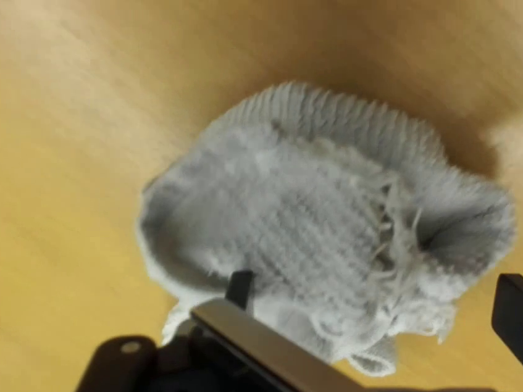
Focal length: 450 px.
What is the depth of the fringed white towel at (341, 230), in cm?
17.4
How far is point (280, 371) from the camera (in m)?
0.088
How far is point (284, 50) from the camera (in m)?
0.194
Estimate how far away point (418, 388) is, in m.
0.301
